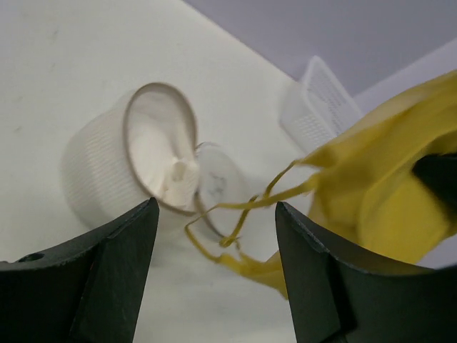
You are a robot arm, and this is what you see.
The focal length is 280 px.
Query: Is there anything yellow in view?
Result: Yes, there is a yellow, flexible-looking item on the right.
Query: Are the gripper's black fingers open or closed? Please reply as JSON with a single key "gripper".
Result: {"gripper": "open"}
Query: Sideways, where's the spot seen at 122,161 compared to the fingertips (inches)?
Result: Probably 3.2in to the left.
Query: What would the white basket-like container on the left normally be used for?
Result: Holding or storing things
